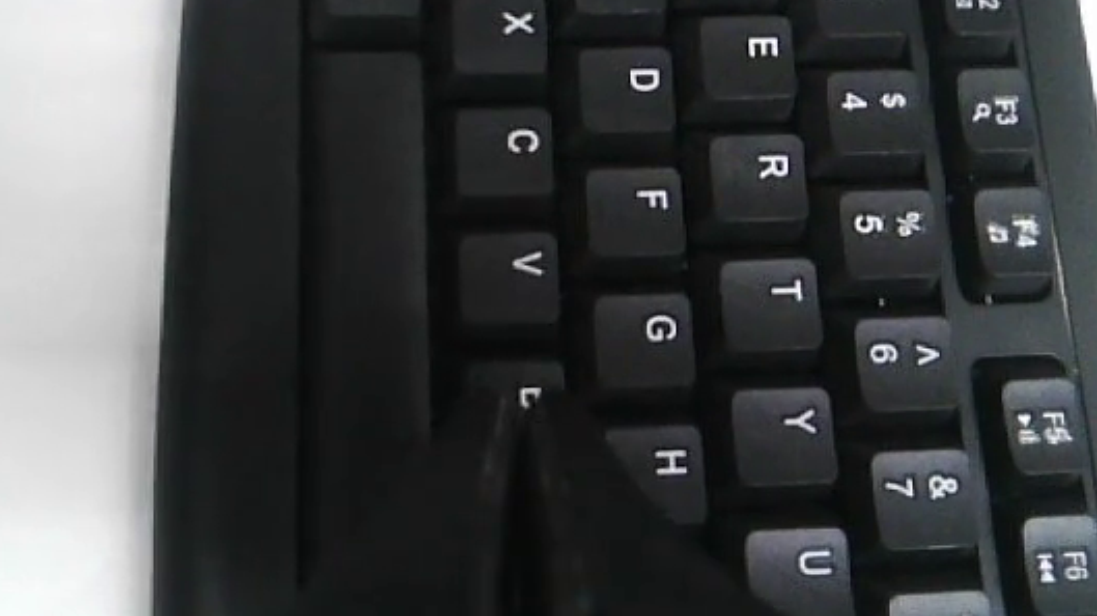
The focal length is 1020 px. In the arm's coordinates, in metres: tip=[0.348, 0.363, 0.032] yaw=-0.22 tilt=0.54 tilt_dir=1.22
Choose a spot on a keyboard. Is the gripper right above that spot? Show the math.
Keyboard: at (662, 98)
Spot straight below the gripper: (502, 504)
Gap right in the image ≈ 0.023 m
Gap up in the image ≈ 0.059 m
Image right, in the arm's axes = (cos(yaw), sin(yaw)) = (cos(-0.22), sin(-0.22)) = (0.976, -0.218)
Image up, in the arm's axes = (-sin(yaw), cos(yaw)) = (0.218, 0.976)
Move = gap right · image right + gap up · image up = 0.023 · (0.976, -0.218) + 0.059 · (0.218, 0.976) = (0.035, 0.053) m
New position = tip + move = (0.348, 0.363) + (0.035, 0.053) = (0.383, 0.416) m
Length of the move = √(0.035² + 0.053²) = 0.064 m
Lined up (within 0.02 m)? 0.064 ≥ 0.02, so no
